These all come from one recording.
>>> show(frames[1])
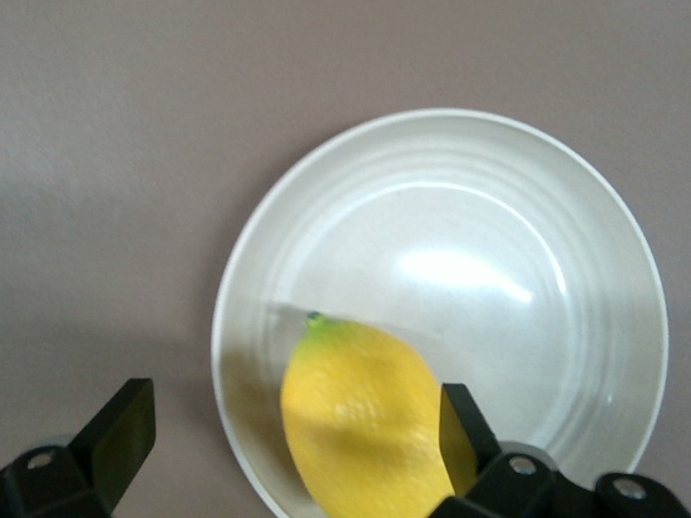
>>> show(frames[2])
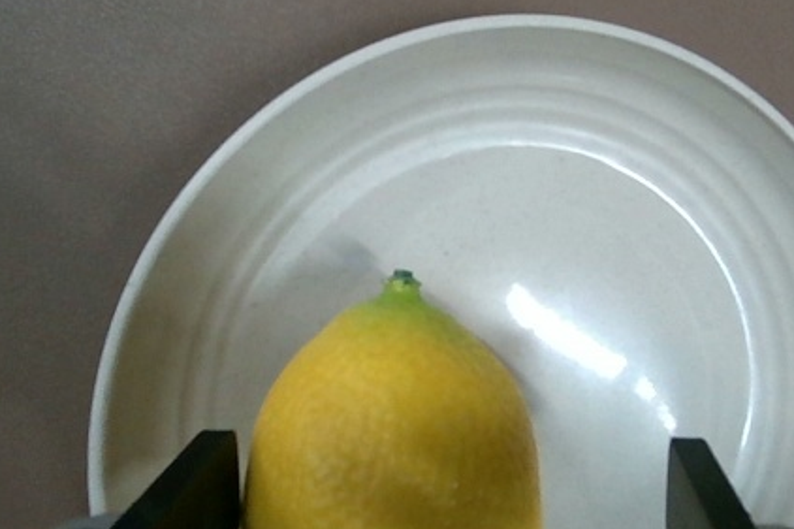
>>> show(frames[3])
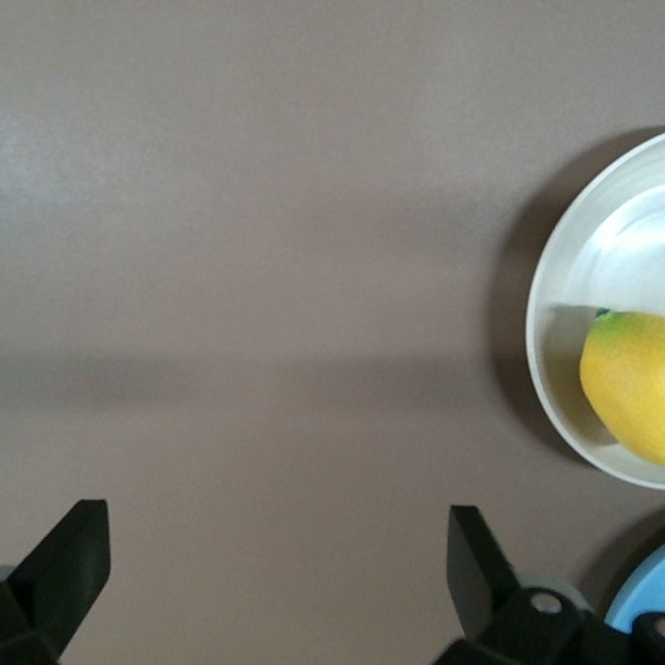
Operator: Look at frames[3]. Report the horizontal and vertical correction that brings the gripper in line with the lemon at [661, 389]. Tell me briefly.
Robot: Jog 17.1 centimetres right and 1.9 centimetres up.
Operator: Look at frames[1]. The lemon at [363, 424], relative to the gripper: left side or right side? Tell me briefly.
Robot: I'm going with right.
